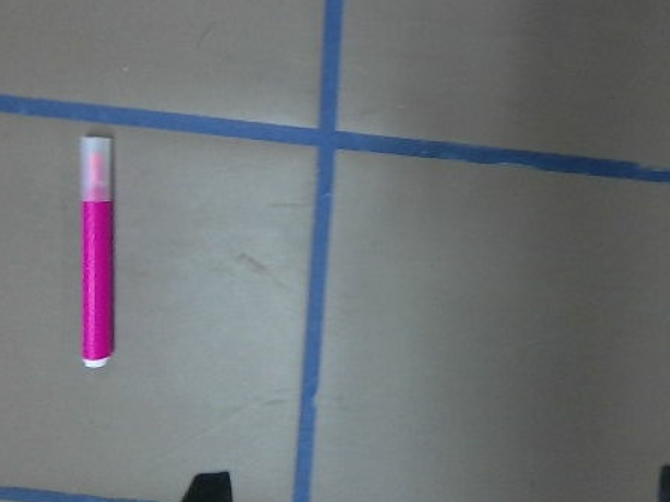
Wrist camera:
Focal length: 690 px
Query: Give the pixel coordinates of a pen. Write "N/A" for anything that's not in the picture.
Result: (96,256)
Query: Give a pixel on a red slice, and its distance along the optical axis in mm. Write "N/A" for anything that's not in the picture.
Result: N/A
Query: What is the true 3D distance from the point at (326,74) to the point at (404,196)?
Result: About 75 mm.
